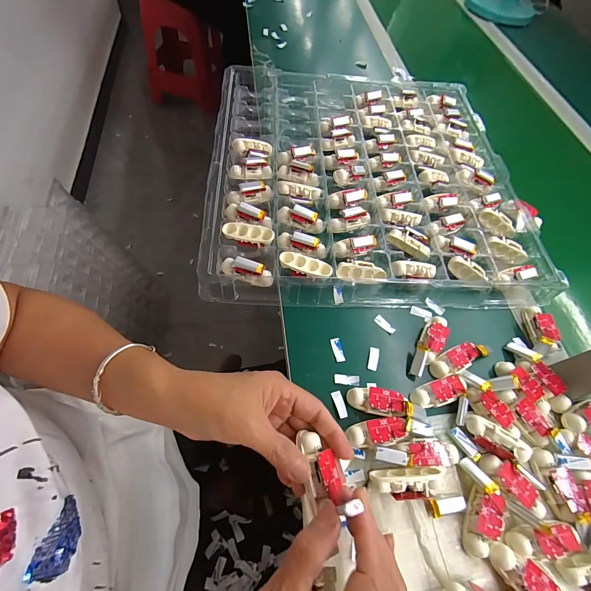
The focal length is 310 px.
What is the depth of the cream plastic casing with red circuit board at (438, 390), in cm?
33.2
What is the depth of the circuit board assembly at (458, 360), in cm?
34.9
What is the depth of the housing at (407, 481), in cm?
28.3
